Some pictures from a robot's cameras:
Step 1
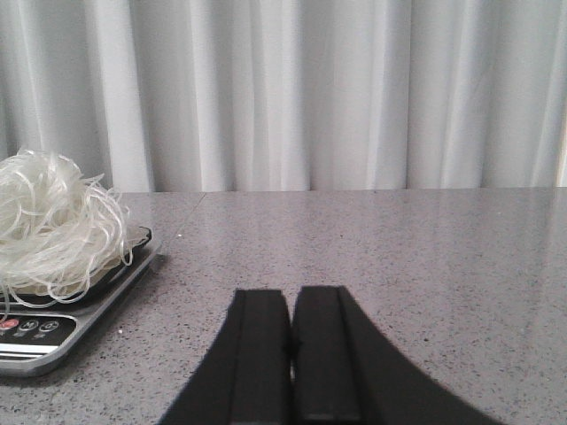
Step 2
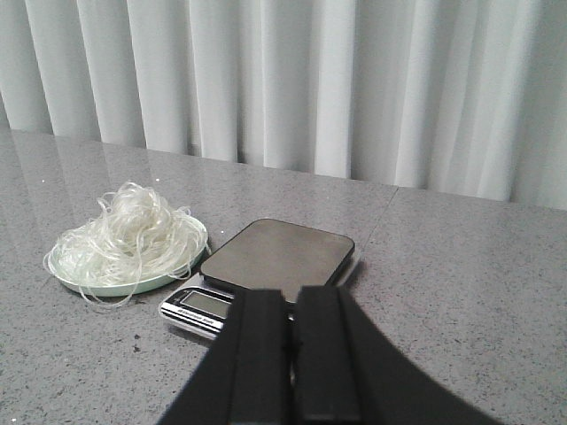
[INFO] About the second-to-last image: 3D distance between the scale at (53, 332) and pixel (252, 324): 0.26 m
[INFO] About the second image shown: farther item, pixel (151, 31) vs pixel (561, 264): pixel (151, 31)
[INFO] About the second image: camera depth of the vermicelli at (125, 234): 0.49 m
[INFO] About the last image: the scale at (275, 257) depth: 0.49 m
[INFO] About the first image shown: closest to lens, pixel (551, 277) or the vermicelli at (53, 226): the vermicelli at (53, 226)
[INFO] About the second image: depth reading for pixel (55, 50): 1.01 m
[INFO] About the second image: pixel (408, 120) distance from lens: 0.73 m
